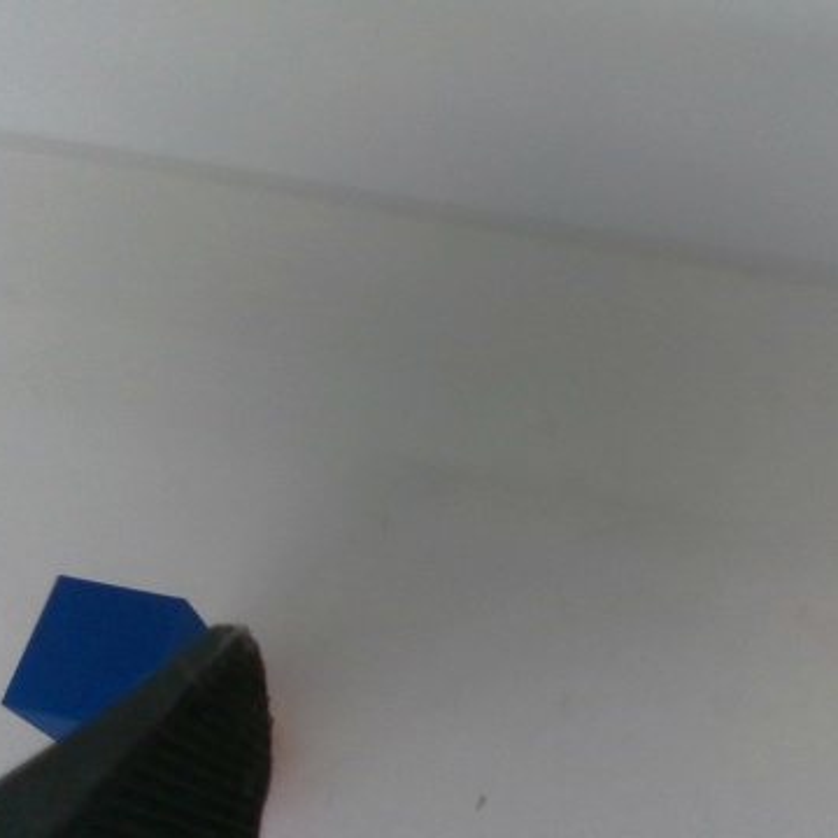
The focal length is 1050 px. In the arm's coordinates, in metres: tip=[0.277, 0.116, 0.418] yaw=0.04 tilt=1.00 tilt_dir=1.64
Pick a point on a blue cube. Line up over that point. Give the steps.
Blue cube: pixel (103, 659)
Spot straight below the gripper: below the image
Gap right in the image ~ -0.164 m
Gap up in the image ~ 0.109 m
Image right, in the arm's axes = (cos(yaw), sin(yaw)) = (cos(0.04), sin(0.04)) = (0.999, 0.040)
Image up, in the arm's axes = (-sin(yaw), cos(yaw)) = (-0.040, 0.999)
Move = gap right * image right + gap up * image up = -0.164 * (0.999, 0.040) + 0.109 * (-0.040, 0.999) = (-0.168, 0.102) m
New position = tip + move = (0.277, 0.116) + (-0.168, 0.102) = (0.109, 0.218) m
Length of the move = sqrt((-0.168)**2 + 0.102**2) = 0.197 m
Lined up to begin with (within 0.02 m)? 0.197 >= 0.02, so no
